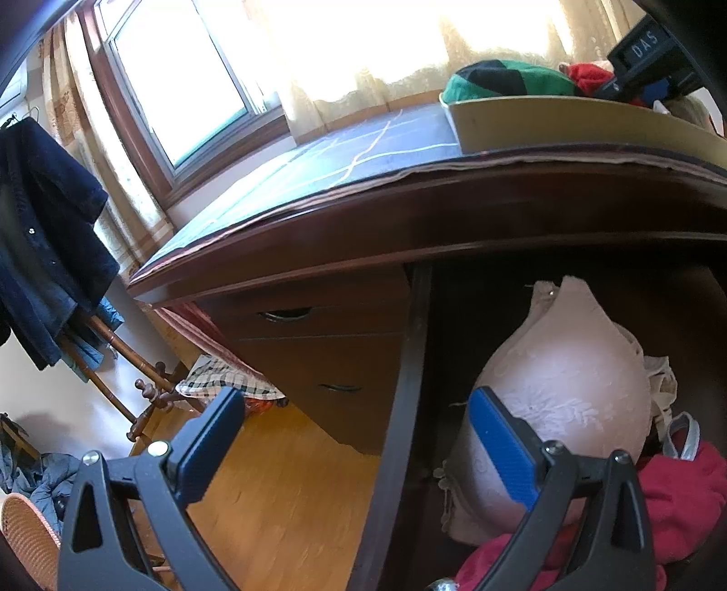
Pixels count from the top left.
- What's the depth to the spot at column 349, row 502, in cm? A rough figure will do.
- 65 cm
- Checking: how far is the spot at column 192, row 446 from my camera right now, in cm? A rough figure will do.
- 6 cm
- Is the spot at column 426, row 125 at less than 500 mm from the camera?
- Yes
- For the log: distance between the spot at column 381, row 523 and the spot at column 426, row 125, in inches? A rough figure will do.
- 13 in
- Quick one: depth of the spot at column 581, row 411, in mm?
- 82 mm
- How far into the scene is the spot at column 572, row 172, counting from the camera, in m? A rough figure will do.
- 0.09 m
